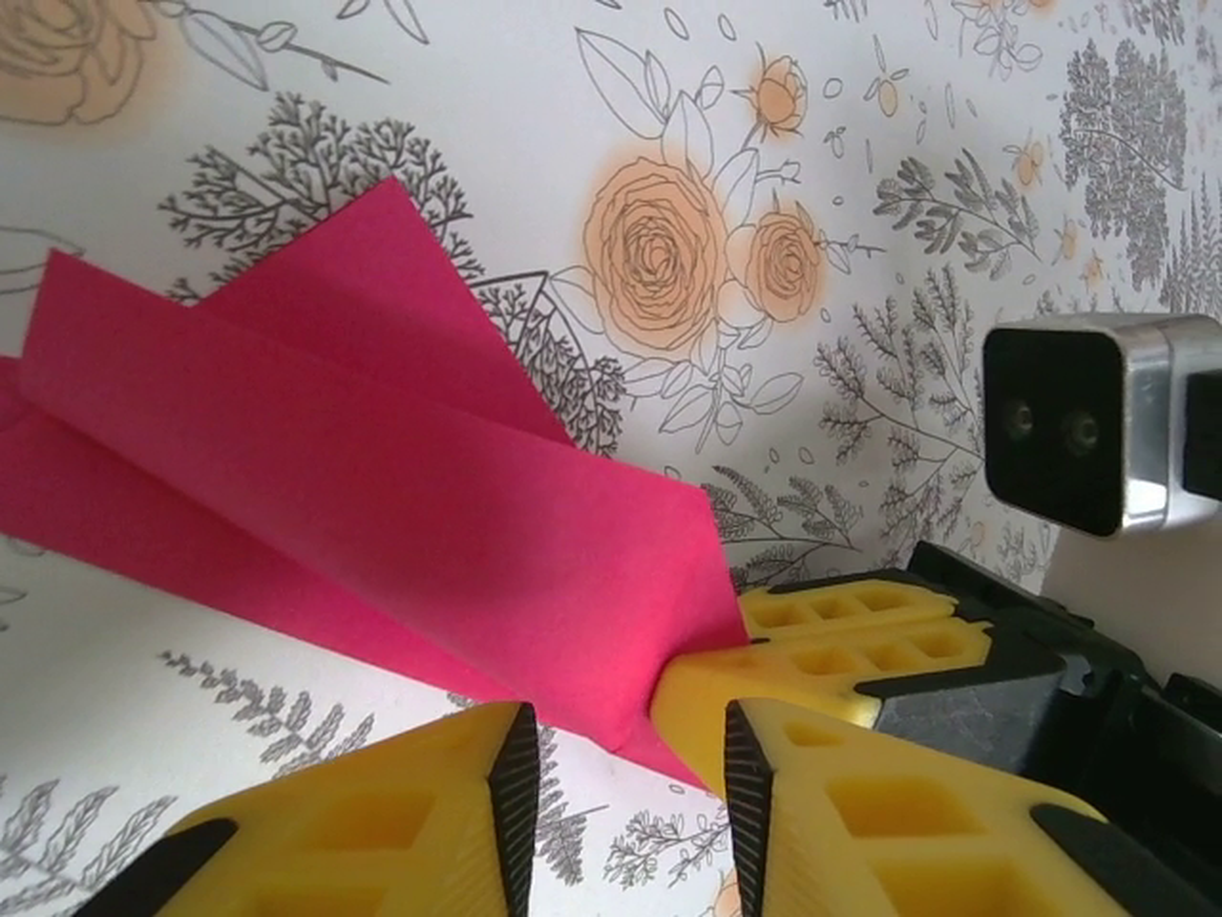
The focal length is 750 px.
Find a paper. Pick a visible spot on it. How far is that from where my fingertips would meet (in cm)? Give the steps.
Where the fingertips would meet: pixel (631, 732), depth ~ 9.4 cm
Paper: pixel (506, 543), depth ~ 11.6 cm
Forward = object depth - fingertip depth = 11.6 - 9.4 = 2.2 cm
Right of the fingertips ~ -1.9 cm
Down from the fingertips ~ -2.1 cm
Distance = sqrt(forward**2 + right**2 + down**2) = sqrt(2.2**2 + (-1.9)**2 + (-2.1)**2) = 3.6 cm
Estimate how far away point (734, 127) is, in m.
0.166
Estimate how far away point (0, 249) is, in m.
0.089
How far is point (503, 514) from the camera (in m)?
0.114
